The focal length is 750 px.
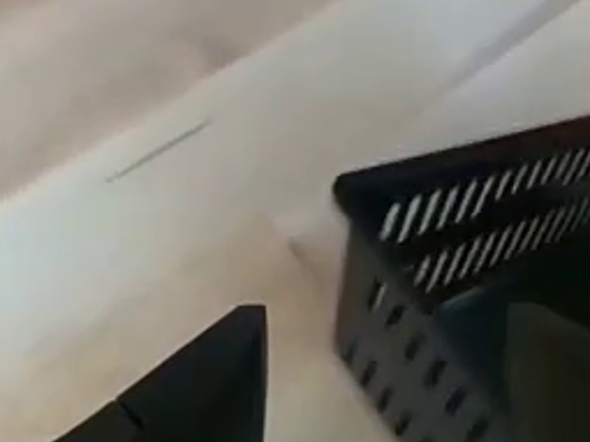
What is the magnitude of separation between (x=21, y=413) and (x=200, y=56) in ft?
0.381

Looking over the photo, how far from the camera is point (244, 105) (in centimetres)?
23.8

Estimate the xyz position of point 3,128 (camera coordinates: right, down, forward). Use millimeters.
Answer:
(-83, -26, 219)

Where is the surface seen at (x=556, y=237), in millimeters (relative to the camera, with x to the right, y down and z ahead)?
(90, 6, 255)

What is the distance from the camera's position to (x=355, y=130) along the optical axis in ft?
0.806

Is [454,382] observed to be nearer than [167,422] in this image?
No

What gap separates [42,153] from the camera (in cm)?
22.1

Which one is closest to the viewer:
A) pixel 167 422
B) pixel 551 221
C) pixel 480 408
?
pixel 167 422

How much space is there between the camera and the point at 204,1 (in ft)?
0.789

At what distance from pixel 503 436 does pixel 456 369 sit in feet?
0.058

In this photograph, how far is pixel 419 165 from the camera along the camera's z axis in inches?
7.43

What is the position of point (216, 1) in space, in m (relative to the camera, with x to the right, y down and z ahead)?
(-0.025, -0.070, 0.242)

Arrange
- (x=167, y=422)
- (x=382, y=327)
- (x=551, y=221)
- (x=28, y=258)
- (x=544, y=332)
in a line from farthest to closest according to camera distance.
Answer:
(x=551, y=221) → (x=28, y=258) → (x=382, y=327) → (x=544, y=332) → (x=167, y=422)

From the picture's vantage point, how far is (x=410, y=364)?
18.7 cm

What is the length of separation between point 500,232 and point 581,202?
0.120 feet

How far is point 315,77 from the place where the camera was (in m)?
0.245

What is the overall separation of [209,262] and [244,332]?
0.133 m

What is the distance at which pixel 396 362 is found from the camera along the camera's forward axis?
0.193 m

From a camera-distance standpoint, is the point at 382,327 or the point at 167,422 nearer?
the point at 167,422

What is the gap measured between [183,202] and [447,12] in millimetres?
115

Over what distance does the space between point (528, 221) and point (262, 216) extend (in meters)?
0.084

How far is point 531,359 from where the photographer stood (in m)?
0.095

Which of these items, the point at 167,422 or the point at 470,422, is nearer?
the point at 167,422
